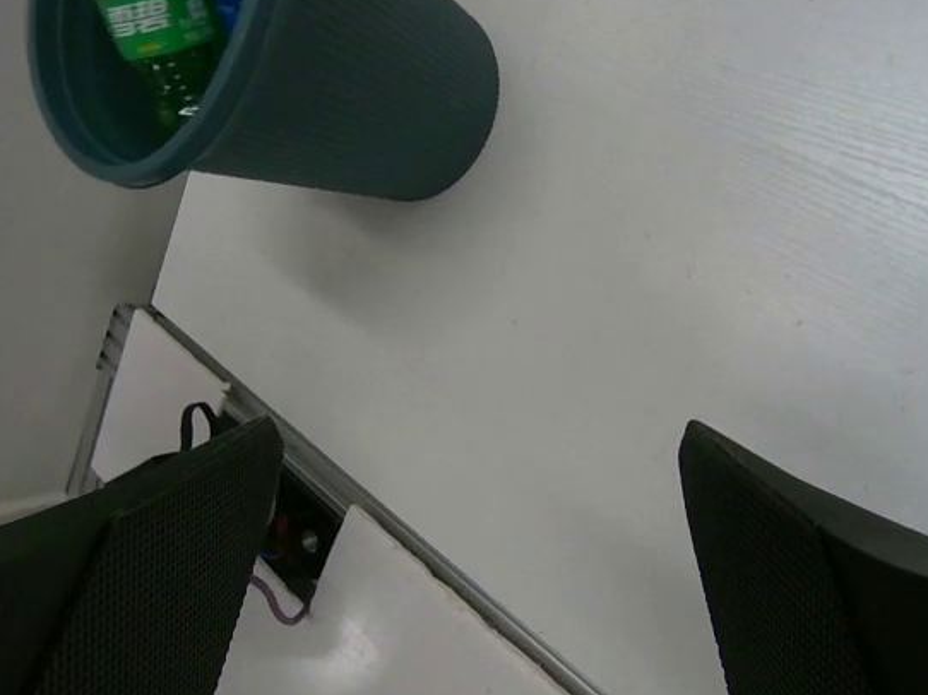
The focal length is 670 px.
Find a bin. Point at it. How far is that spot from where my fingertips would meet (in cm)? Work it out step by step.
Where the fingertips would meet: pixel (478, 429), depth ~ 14.9 cm
Bin: pixel (372, 88), depth ~ 39.6 cm
Ahead = object depth - fingertip depth = 39.6 - 14.9 = 24.7 cm
Right of the fingertips ~ -7.4 cm
Down from the fingertips ~ -17.4 cm
Straight-line distance = sqrt(ahead**2 + right**2 + down**2) = sqrt(24.7**2 + (-7.4)**2 + (-17.4)**2) = 31.1 cm
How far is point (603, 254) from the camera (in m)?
0.48
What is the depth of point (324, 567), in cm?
62.7
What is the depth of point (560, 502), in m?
0.50
